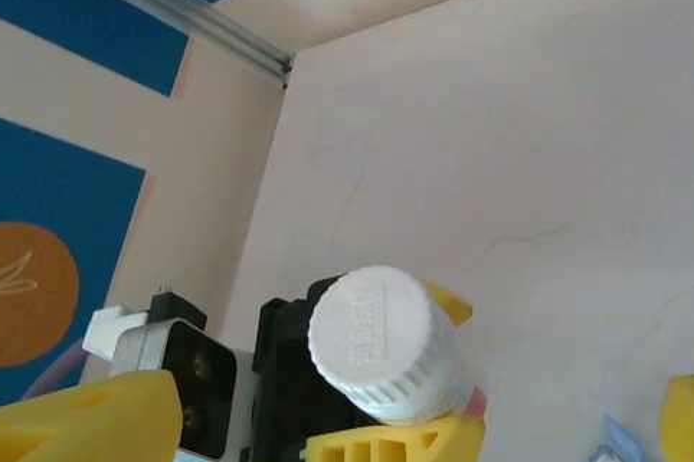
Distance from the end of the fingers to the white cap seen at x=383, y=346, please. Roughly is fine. about 3 inches
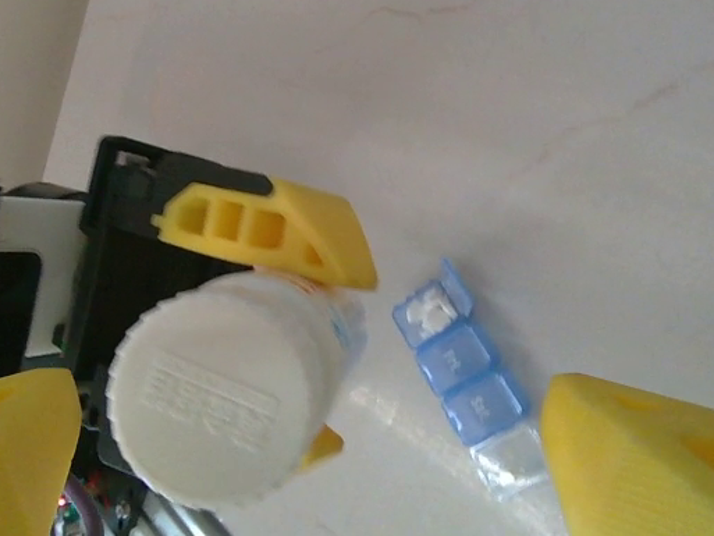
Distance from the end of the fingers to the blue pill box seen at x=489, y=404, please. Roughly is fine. about 9 inches
